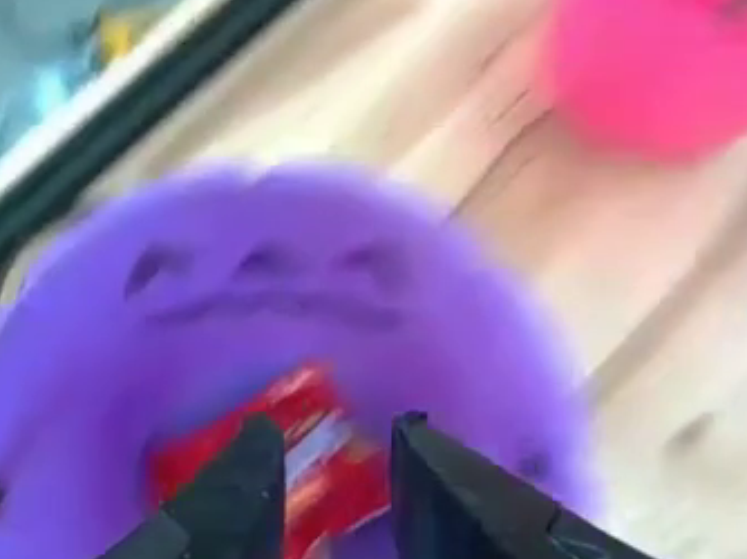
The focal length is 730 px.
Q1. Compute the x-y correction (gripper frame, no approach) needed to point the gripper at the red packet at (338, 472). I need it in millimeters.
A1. Shift 16 mm to the right and 104 mm down.

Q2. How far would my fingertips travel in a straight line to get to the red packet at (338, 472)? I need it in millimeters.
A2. Around 191 mm, I'd say.

